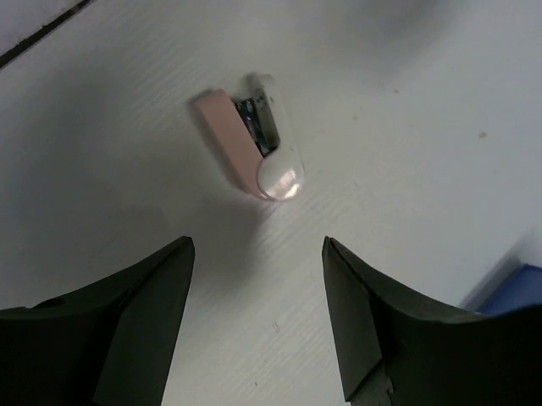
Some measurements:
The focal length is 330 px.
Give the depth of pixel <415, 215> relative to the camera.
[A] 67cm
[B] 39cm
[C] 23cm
[C]
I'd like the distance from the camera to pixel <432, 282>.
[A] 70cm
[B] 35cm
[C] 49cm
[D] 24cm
[D]
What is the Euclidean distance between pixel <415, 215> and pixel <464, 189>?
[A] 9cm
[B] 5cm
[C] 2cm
[B]
